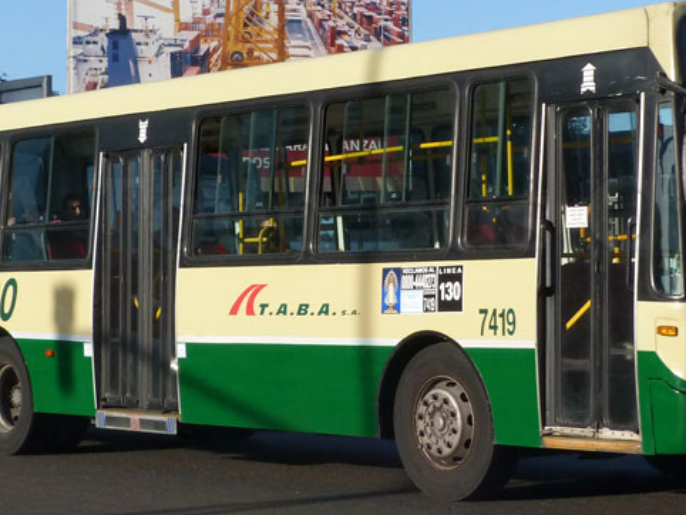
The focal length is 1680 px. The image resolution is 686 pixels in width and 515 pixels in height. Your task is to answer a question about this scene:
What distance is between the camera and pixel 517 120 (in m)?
10.6

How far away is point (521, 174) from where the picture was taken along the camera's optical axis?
10.5 metres

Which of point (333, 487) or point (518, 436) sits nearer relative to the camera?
point (518, 436)

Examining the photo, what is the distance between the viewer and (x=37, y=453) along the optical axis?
597 inches

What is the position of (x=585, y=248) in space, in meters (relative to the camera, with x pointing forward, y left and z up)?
(10.10, -1.46, 0.06)

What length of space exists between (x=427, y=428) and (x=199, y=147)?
3314mm

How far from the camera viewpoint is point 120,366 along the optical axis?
13819mm

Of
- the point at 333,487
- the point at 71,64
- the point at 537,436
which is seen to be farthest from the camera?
the point at 71,64

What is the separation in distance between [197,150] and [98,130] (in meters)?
1.50

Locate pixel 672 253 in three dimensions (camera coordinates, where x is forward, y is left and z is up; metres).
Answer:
(9.51, -1.87, 0.02)

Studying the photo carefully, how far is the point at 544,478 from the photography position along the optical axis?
1233 cm

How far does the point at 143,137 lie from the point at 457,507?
4605 mm

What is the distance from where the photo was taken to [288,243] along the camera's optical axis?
1215 cm

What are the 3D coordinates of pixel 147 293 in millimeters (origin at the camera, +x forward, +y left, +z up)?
(13496, 1558, -288)

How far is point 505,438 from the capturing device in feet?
34.0

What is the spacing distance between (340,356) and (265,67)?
2.38m

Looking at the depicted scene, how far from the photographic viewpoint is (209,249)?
42.3 ft

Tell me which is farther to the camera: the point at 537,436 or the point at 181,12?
the point at 181,12

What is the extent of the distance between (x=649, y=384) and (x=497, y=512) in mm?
1464

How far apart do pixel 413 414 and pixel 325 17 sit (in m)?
32.3

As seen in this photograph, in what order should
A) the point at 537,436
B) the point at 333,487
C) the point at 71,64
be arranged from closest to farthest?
1. the point at 537,436
2. the point at 333,487
3. the point at 71,64

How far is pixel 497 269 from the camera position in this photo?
10528 mm
